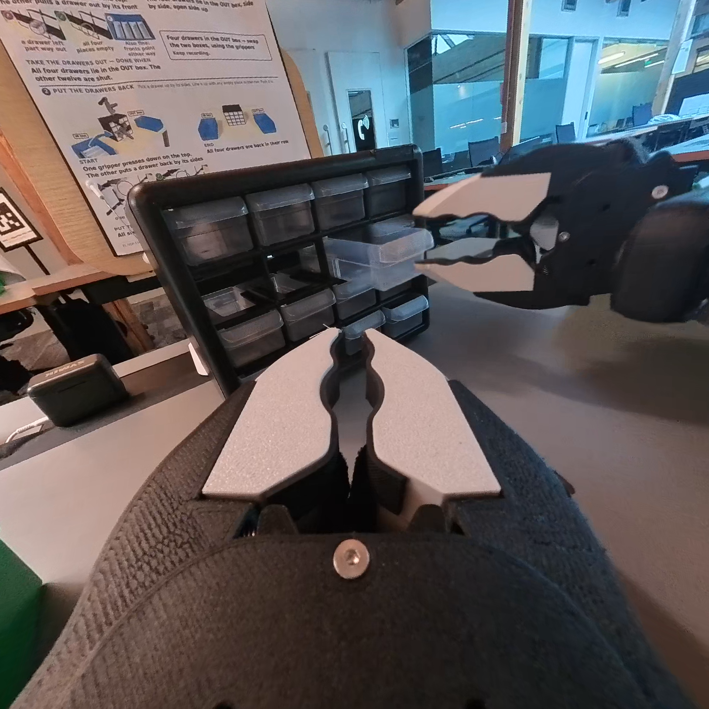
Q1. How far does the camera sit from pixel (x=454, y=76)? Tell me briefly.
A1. Around 458 centimetres.

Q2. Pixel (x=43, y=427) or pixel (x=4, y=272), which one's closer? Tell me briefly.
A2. pixel (x=43, y=427)

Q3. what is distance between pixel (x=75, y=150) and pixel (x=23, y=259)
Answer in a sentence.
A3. It's about 307 centimetres.

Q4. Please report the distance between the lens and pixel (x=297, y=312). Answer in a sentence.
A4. Its depth is about 28 centimetres.

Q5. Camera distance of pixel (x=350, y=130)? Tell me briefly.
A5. Roughly 458 centimetres.

